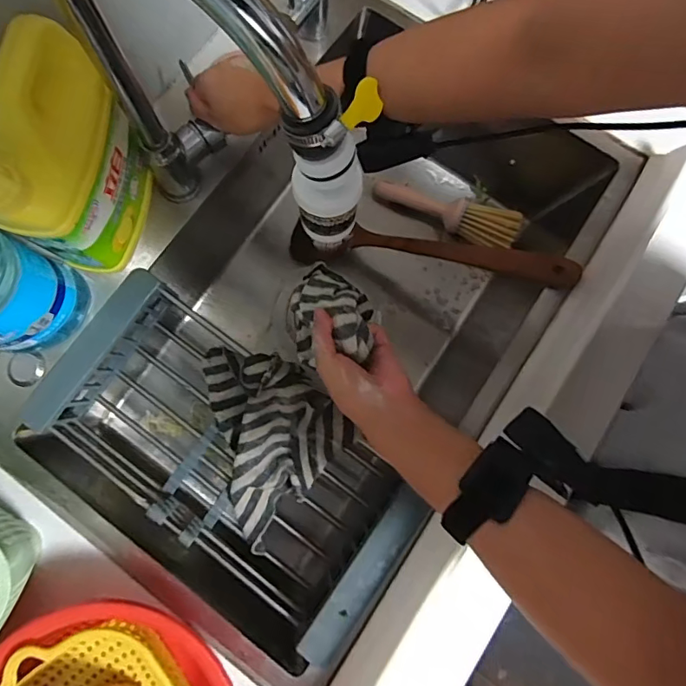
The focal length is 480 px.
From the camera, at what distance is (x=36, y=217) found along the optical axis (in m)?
0.315

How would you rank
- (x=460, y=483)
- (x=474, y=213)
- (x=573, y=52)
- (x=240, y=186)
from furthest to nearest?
(x=240, y=186)
(x=474, y=213)
(x=460, y=483)
(x=573, y=52)

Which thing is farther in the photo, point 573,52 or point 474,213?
point 474,213

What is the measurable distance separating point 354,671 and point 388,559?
10.4cm

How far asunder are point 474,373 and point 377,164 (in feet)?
1.510

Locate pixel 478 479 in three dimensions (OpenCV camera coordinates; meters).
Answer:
(0.091, 0.090, 0.362)

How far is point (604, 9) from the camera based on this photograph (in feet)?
0.852

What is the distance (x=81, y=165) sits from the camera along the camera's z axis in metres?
0.331

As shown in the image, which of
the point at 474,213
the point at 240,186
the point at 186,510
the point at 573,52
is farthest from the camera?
the point at 240,186

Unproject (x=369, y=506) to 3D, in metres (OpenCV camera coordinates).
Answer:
(0.025, 0.177, 0.580)

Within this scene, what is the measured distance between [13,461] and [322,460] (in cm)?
31.5

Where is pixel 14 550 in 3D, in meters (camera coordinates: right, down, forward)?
(-0.268, 0.165, 0.395)

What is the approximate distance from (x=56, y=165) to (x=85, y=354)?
0.238 m

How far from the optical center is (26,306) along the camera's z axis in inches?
15.06

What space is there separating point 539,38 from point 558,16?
0.55 inches

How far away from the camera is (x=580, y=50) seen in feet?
0.894

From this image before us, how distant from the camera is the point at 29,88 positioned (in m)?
0.291

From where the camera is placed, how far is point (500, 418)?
1.714ft

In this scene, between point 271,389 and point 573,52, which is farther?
point 271,389

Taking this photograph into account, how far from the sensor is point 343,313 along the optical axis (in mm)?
436

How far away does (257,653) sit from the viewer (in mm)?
484

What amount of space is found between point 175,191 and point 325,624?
1.481 feet
